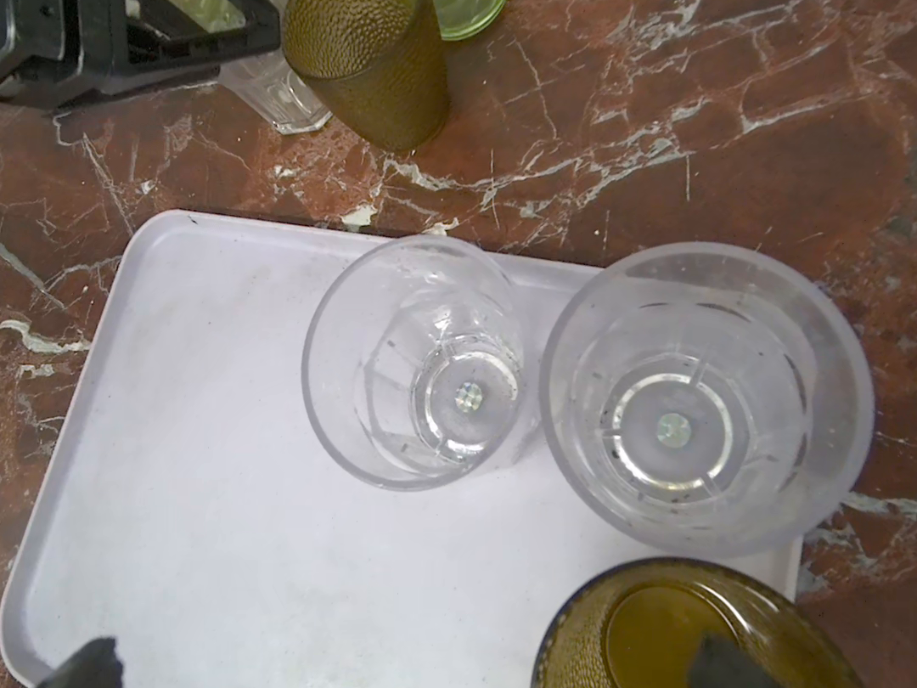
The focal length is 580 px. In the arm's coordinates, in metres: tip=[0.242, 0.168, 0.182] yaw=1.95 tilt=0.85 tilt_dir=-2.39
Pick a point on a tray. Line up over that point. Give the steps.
Tray: pixel (328, 617)
Going straight down, the gripper lands at: (548, 586)
Error right in the picture ≈ -0.106 m
Error up in the picture ≈ -0.015 m
Picture right, in the arm's axes = (cos(yaw), sin(yaw)) = (cos(1.95), sin(1.95)) = (-0.370, 0.929)
Picture up, in the arm's axes = (-sin(yaw), cos(yaw)) = (-0.929, -0.370)
Move = error right × picture right + error up × picture up = -0.106 × (-0.370, 0.929) + (-0.015) × (-0.929, -0.370) = (0.053, -0.093) m
Target = tip + move = (0.242, 0.168) + (0.053, -0.093) = (0.295, 0.075) m
Length of the move = √(0.053² + (-0.093)²) = 0.107 m
Lined up already (within 0.02 m)? 0.107 ≥ 0.02, so no
